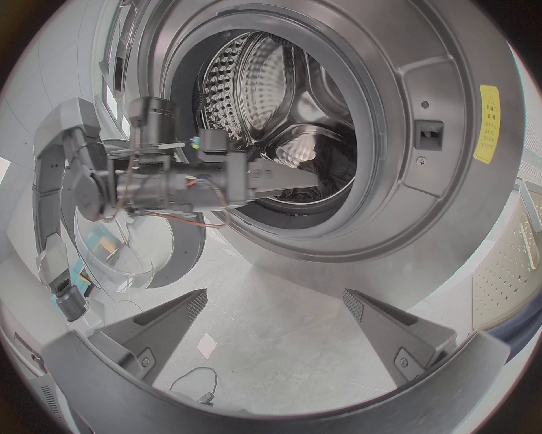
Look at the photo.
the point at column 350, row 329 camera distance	32 centimeters.
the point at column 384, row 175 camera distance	10 centimeters.
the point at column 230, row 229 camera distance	38 centimeters.
